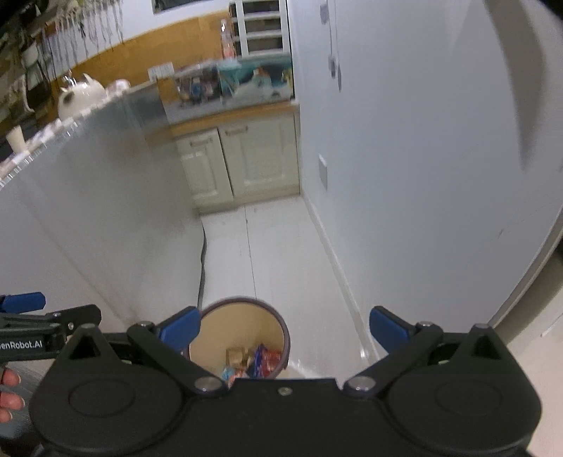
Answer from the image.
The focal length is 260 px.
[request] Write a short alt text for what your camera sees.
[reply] A black gripper with blue pads faces a round container on the floor of a narrow kitchen.
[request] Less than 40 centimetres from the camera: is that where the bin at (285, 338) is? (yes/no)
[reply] no
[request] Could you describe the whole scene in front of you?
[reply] I'm looking down a narrow kitchen-like space with a pale floor, a grey metallic-looking surface on the left and a plain light wall on the right. Cream cupboards stand at the far end under a counter, with utensils hanging up on the left. A round container with some small items in it is on the floor, and my black gripper with blue pads is in the foreground.
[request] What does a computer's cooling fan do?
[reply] It moves air over the hot parts inside so that they don't overheat.
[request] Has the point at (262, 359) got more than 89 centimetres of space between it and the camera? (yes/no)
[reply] no
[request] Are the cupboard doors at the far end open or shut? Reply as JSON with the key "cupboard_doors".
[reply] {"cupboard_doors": "shut"}
